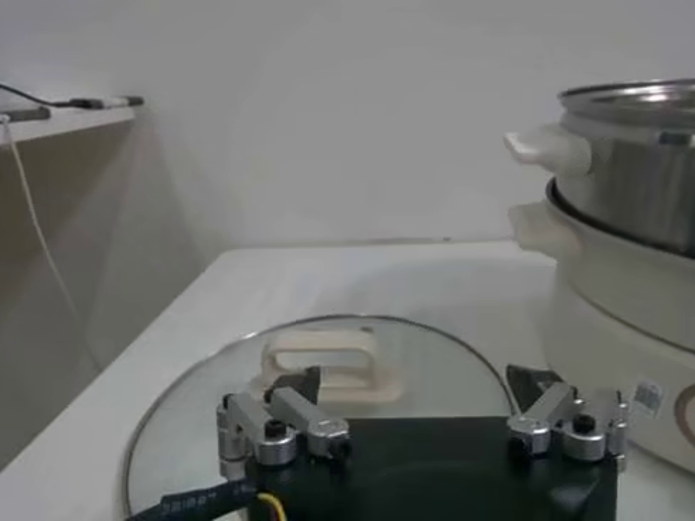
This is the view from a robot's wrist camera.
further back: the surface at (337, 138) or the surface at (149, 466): the surface at (337, 138)
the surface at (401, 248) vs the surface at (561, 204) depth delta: 13.6 inches
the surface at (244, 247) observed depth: 28.4 inches
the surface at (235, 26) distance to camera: 23.9 inches
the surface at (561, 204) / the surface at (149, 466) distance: 13.5 inches
